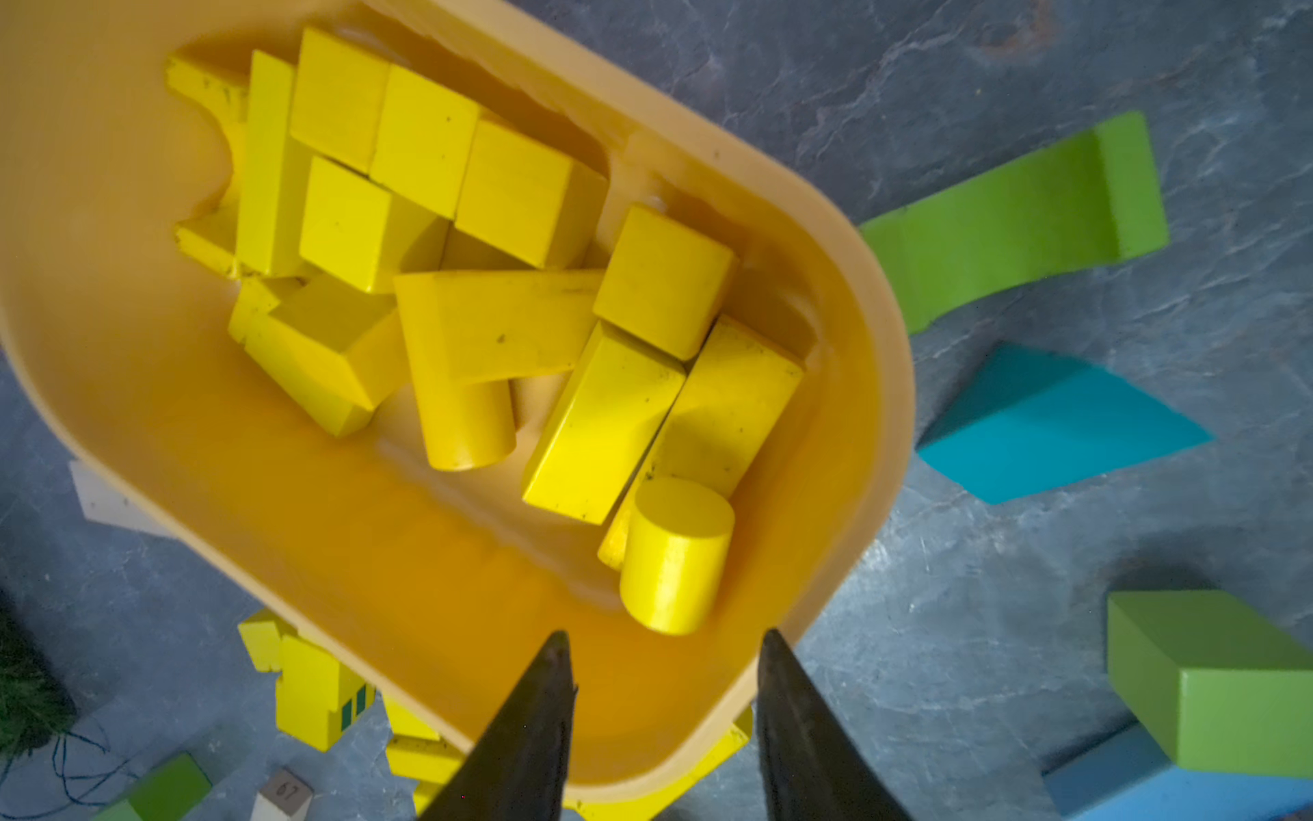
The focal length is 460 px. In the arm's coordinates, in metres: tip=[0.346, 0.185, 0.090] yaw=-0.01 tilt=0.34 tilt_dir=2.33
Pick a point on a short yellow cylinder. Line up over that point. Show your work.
Short yellow cylinder: at (675, 554)
Where the gripper would land: (689, 573)
Error right in the picture ≈ -0.004 m
Error up in the picture ≈ 0.005 m
Picture right, in the arm's axes = (cos(yaw), sin(yaw)) = (cos(-0.01), sin(-0.01)) = (1.000, -0.010)
Picture up, in the arm's axes = (-sin(yaw), cos(yaw)) = (0.010, 1.000)
Move = error right · picture right + error up · picture up = -0.004 · (1.000, -0.010) + 0.005 · (0.010, 1.000) = (-0.004, 0.005) m
Target = tip + move = (0.346, 0.185) + (-0.004, 0.005) = (0.342, 0.190) m
Length of the move = √((-0.004)² + 0.005²) = 0.006 m
Lined up to begin with (within 0.02 m)? 0.006 < 0.02, so yes
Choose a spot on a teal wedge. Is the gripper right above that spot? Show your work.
Teal wedge: at (1052, 426)
Where the gripper would land: (689, 573)
Error right in the picture ≈ 0.087 m
Error up in the picture ≈ 0.040 m
Picture right, in the arm's axes = (cos(yaw), sin(yaw)) = (cos(-0.01), sin(-0.01)) = (1.000, -0.010)
Picture up, in the arm's axes = (-sin(yaw), cos(yaw)) = (0.010, 1.000)
Move = error right · picture right + error up · picture up = 0.087 · (1.000, -0.010) + 0.040 · (0.010, 1.000) = (0.087, 0.039) m
Target = tip + move = (0.346, 0.185) + (0.087, 0.039) = (0.433, 0.224) m
Length of the move = √(0.087² + 0.039²) = 0.095 m
Lined up (within 0.02 m)? 0.095 ≥ 0.02, so no
